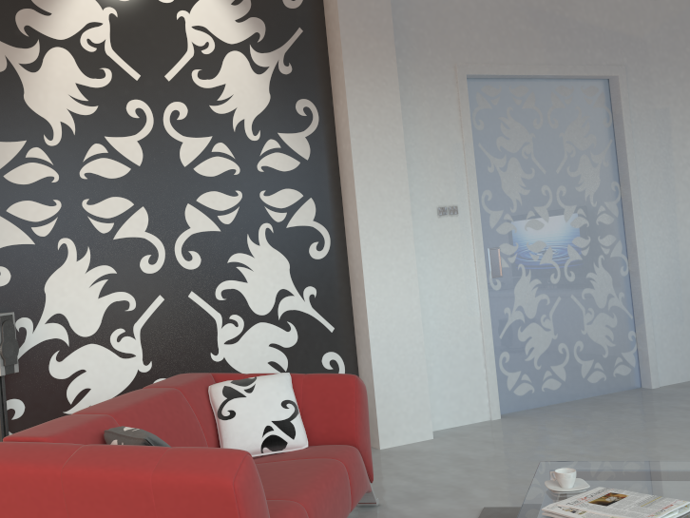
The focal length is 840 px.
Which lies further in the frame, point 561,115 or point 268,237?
point 561,115

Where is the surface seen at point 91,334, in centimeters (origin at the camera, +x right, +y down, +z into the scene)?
(-147, 44, 486)

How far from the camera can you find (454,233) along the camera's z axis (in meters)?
5.99

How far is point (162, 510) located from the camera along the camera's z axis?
2515mm

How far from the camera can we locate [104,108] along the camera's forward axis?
4.94 metres

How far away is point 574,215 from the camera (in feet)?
21.6

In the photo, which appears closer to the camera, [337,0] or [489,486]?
[489,486]

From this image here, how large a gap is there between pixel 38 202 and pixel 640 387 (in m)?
4.76

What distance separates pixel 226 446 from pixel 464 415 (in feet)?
8.52

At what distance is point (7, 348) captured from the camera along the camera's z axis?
4.41 metres

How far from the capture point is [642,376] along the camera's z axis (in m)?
6.78

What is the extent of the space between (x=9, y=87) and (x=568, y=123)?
4.12 m

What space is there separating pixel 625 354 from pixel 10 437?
203 inches

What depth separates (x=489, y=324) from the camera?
239 inches

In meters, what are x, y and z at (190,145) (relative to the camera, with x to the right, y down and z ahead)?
(-0.96, -0.70, 5.16)

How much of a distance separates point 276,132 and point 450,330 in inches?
72.7

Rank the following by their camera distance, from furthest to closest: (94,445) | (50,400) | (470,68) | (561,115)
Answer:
(561,115) → (470,68) → (50,400) → (94,445)

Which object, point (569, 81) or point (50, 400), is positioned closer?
point (50, 400)

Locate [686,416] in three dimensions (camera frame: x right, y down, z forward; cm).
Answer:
(222, 103, 562)

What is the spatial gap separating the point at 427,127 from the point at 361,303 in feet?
4.50

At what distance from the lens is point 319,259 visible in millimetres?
5517

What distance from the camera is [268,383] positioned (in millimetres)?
3957

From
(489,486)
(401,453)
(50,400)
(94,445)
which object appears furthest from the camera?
(401,453)
